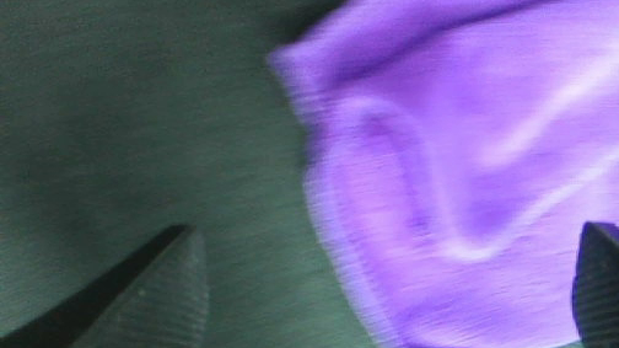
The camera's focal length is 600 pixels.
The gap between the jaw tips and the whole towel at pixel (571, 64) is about 4.5 in.
